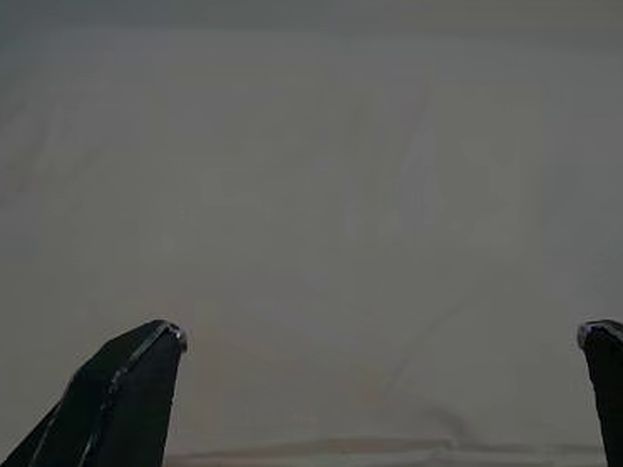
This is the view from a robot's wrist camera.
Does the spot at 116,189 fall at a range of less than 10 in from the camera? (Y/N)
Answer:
N.
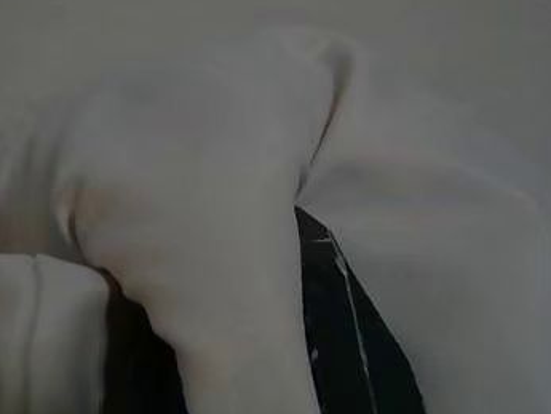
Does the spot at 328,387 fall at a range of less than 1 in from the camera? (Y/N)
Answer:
N.
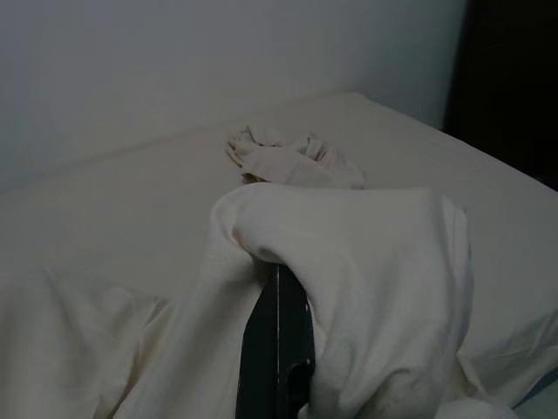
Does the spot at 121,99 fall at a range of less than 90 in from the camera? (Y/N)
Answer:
Y.
